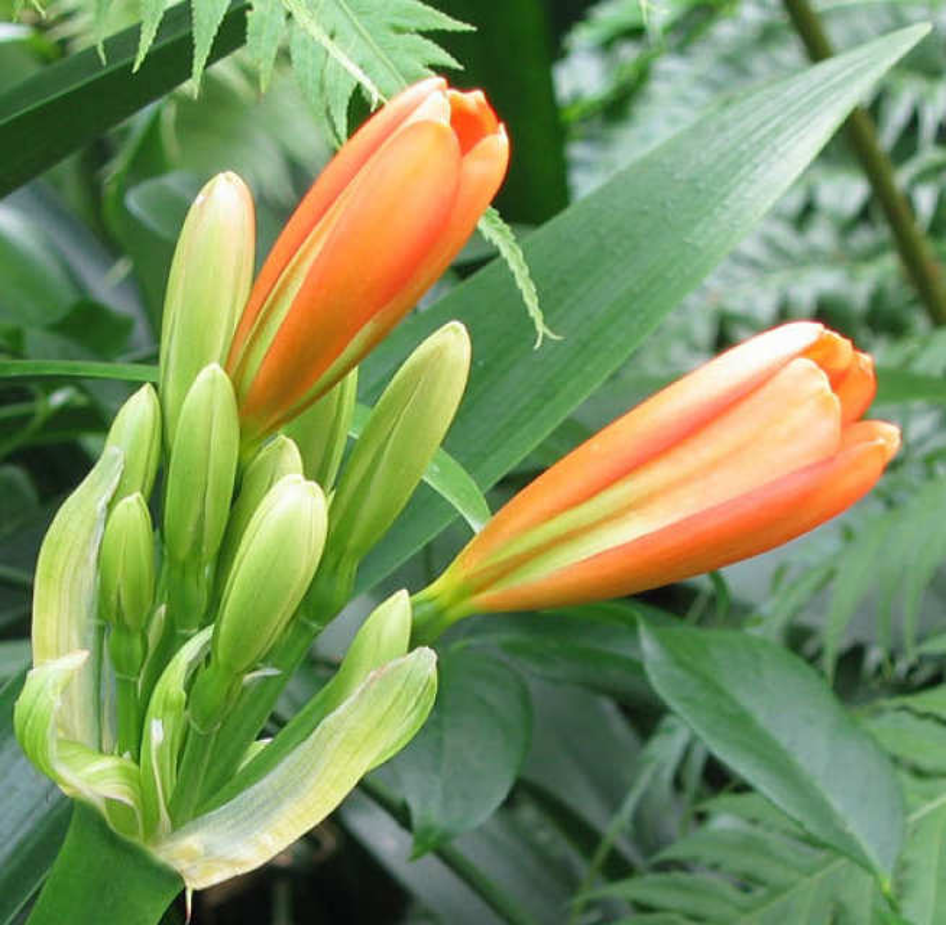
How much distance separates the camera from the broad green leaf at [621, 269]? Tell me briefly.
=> About 306 millimeters.
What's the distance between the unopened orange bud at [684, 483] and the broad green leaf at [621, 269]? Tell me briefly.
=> Looks like 65 millimeters.
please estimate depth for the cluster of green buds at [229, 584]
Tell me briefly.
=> Somewhere near 246 millimeters.
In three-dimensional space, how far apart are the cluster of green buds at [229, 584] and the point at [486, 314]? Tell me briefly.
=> Approximately 81 millimeters.
